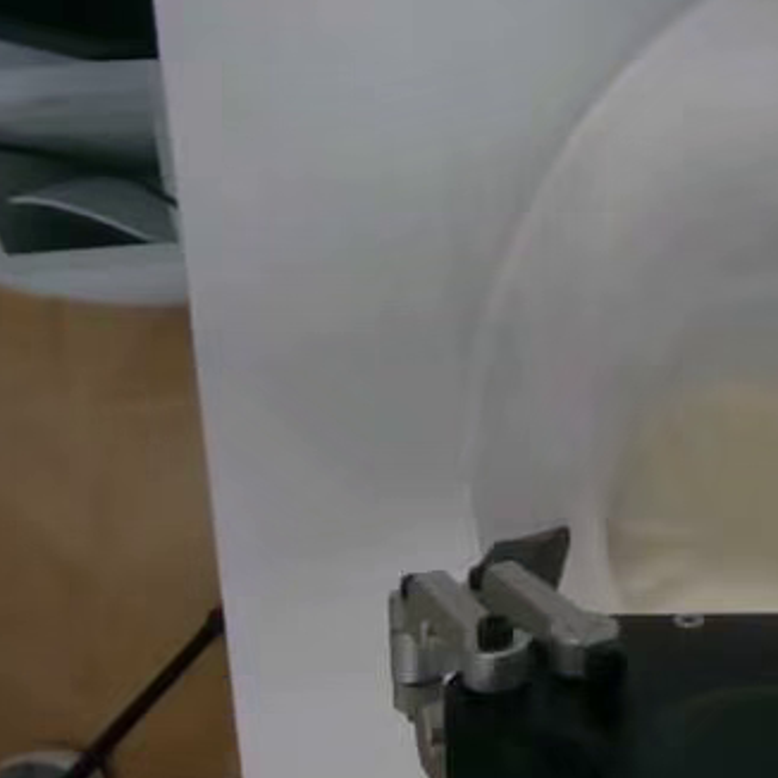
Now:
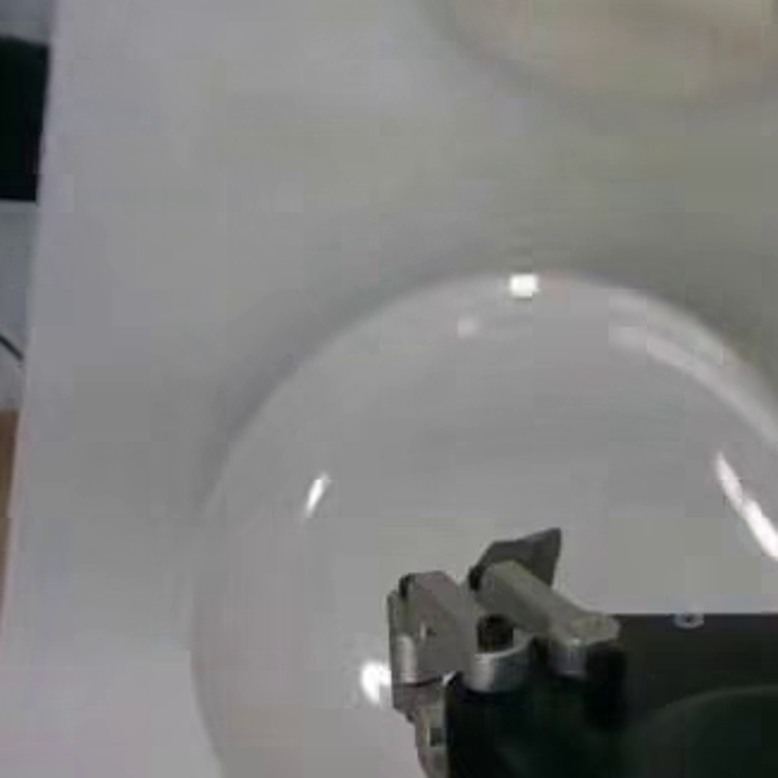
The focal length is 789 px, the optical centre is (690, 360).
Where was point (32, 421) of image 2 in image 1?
[197, 262]
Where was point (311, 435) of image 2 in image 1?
[622, 247]
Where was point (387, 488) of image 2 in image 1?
[751, 330]
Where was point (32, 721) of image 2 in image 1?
[284, 703]
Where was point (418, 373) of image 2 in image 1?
out of view
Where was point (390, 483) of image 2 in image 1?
[754, 321]
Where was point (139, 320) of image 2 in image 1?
[322, 84]
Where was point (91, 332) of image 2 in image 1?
[255, 111]
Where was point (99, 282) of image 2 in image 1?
[251, 26]
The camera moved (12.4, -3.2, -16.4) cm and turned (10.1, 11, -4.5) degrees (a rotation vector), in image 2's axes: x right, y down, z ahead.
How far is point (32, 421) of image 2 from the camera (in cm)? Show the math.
In image 1: (197, 262)
Lens distortion: too large to triangulate
Estimated depth ≈ 36.7 cm
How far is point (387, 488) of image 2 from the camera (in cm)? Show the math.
In image 1: (751, 330)
Lens distortion: small
Corrected for the turn = (751, 330) rotated by (-10.1, -11, 4.5) degrees = (595, 469)
Shift in x = 595 − 387 = 208 px
Pixels from centre = 595 − 690 = -95 px
Depth = (focal length × move right − pixels from centre × move ahead) / shift = (789 × 12.4 − (-95) × (-16.4)) / 208 = (9783.6 − 1558) / 208 = 8225.6 / 208 = 39.5 cm
